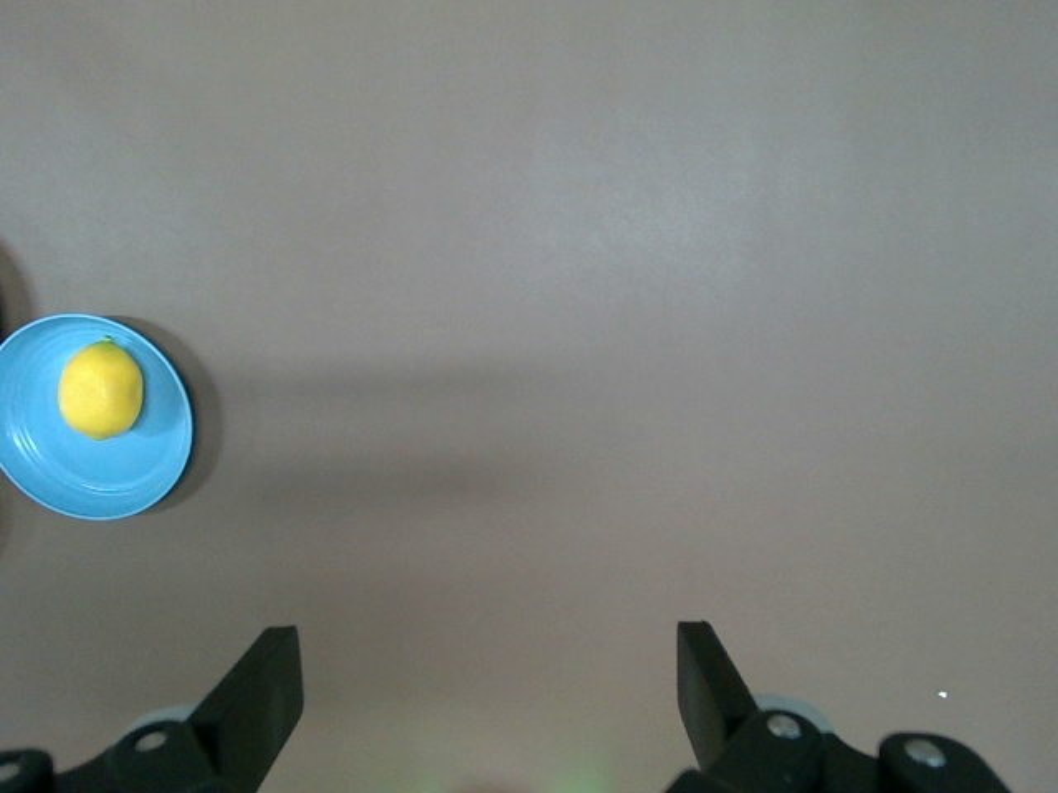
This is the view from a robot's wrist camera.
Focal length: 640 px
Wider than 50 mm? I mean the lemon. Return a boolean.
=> true
